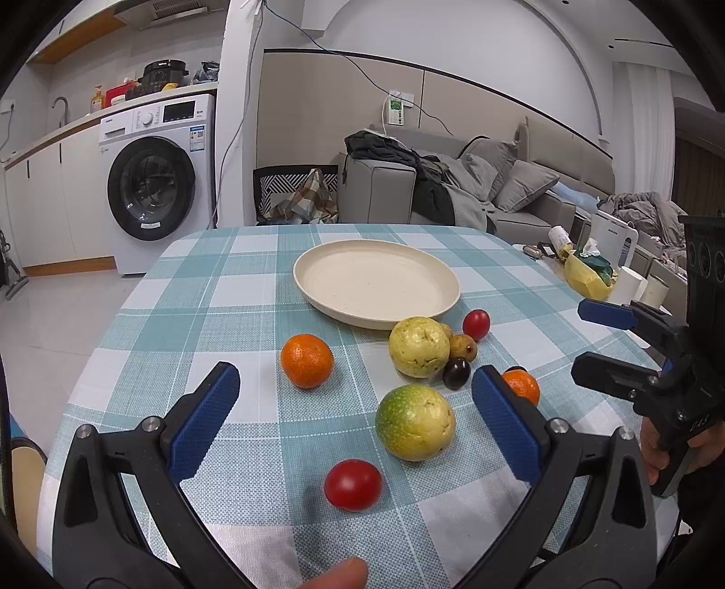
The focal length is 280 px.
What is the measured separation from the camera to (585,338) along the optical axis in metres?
0.273

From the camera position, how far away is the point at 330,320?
0.930 ft

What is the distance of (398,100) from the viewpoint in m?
1.471

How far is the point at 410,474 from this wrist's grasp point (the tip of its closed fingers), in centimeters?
9.5

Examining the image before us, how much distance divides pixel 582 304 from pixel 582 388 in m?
0.102

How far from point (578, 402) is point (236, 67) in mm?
1406

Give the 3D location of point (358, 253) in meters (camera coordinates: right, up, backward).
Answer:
(0.005, 0.044, -0.406)

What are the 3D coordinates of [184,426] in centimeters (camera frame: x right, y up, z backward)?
(-5.0, -4.2, -6.2)

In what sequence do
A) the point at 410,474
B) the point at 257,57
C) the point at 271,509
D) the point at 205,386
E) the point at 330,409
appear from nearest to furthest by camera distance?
the point at 205,386 → the point at 271,509 → the point at 410,474 → the point at 330,409 → the point at 257,57

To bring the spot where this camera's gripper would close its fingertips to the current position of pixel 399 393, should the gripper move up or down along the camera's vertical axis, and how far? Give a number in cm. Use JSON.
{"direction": "down", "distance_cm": 3.0}

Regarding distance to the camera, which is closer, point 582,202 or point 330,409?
point 330,409

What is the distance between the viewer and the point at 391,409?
0.483 feet

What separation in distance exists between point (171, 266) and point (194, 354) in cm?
20.8

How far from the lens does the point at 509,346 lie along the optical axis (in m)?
0.261

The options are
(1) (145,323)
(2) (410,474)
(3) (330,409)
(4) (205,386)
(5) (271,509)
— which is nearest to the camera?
(4) (205,386)

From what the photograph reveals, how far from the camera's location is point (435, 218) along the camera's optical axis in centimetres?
111.8

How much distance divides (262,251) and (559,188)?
2.109 m

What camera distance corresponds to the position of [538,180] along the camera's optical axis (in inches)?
51.33

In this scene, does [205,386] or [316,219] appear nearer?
[205,386]

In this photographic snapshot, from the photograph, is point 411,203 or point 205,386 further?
point 411,203

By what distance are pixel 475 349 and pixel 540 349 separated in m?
0.108

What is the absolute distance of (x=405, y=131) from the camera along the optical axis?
154.8 centimetres

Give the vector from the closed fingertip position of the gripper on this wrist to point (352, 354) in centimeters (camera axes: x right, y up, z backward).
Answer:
(-0.2, -2.8, -11.2)

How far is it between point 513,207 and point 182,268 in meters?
1.614

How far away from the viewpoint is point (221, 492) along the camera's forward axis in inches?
4.65

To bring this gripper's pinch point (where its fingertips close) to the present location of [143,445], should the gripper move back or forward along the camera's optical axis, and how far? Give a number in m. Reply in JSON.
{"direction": "back", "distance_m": 0.080}

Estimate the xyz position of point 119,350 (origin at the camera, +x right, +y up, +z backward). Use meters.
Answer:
(-0.233, -0.066, -0.196)
